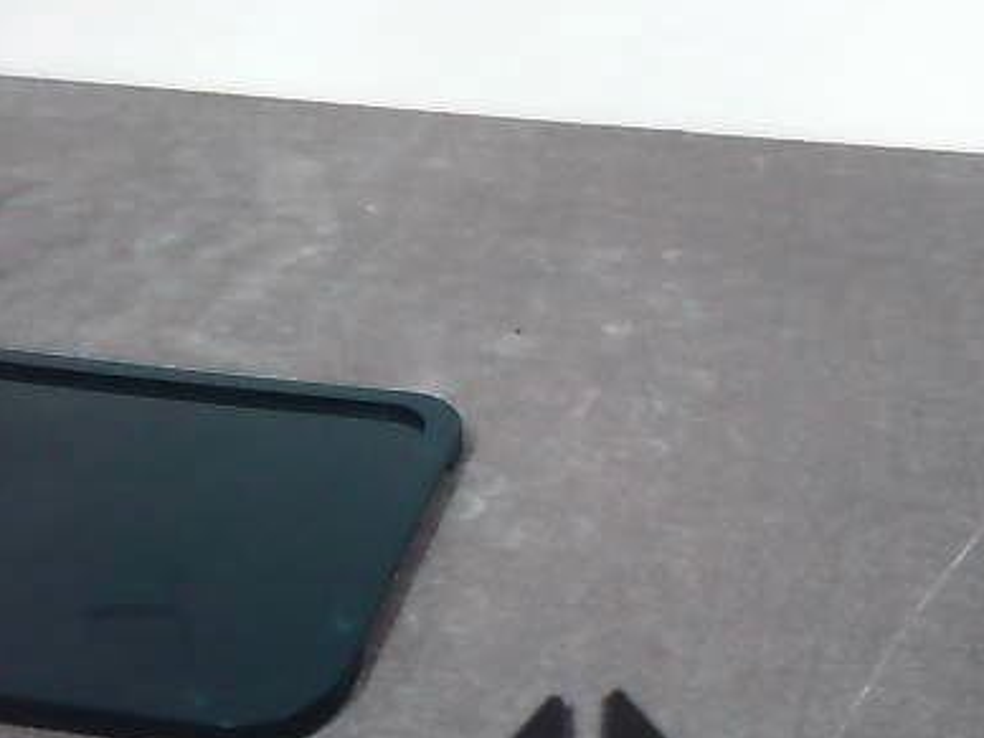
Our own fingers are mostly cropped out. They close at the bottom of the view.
What's the distance to the flat dark rectangular tray at (51, 538) from the camera position?
1) 333 millimetres 2) 1171 millimetres 3) 624 millimetres
1) 333 millimetres
Looking at the gripper, is the flat dark rectangular tray at (51, 538) off to its left or its right?
1) left 2) right
1) left
